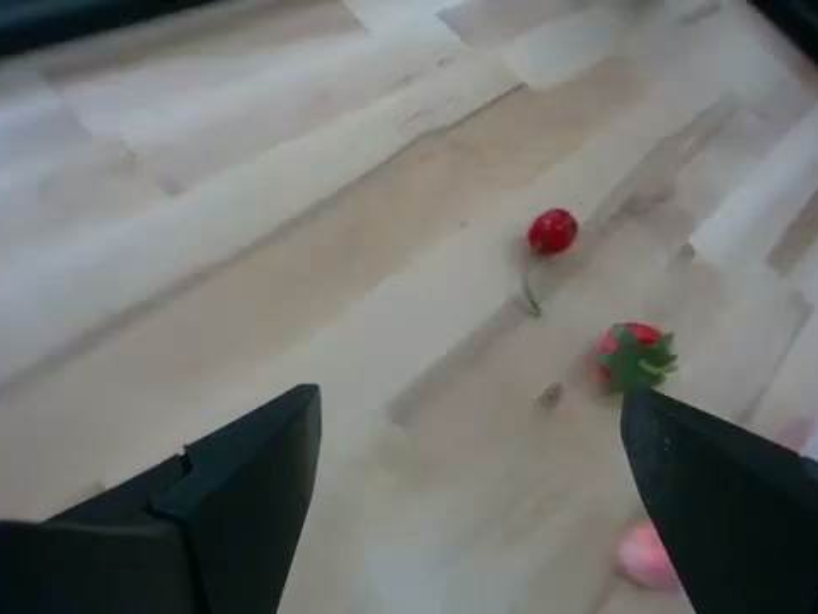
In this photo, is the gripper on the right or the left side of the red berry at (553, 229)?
left
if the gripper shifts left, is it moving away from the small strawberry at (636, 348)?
yes
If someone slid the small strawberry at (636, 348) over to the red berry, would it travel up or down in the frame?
up
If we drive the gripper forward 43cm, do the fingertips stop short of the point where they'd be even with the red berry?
no
